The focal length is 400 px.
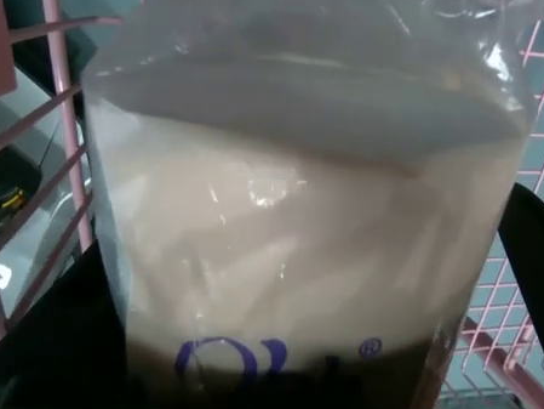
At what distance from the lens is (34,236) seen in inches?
24.51

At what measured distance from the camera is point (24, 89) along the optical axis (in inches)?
21.29

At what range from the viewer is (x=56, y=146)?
57.8 cm

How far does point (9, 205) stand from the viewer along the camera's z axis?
27.13 inches

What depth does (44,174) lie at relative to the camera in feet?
1.957

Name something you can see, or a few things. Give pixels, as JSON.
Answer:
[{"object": "pack", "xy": [305, 157]}]

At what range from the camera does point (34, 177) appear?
1.959 ft

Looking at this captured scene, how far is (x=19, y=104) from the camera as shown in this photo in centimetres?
54.5
